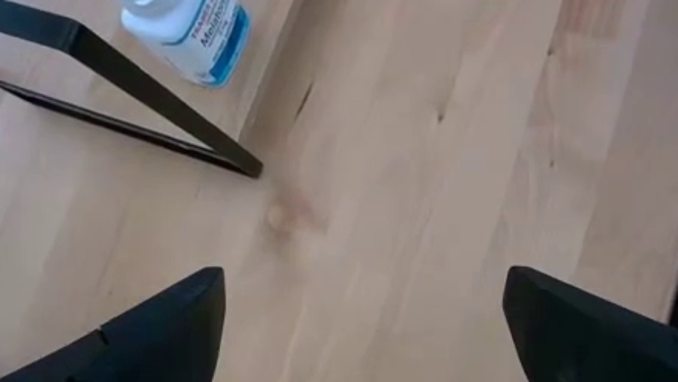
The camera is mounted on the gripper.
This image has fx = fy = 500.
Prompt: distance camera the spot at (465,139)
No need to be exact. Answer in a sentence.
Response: The depth is 31 centimetres.

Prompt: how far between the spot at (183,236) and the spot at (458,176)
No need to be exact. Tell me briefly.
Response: About 18 centimetres.

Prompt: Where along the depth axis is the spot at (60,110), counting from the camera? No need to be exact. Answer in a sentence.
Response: That's 35 centimetres.

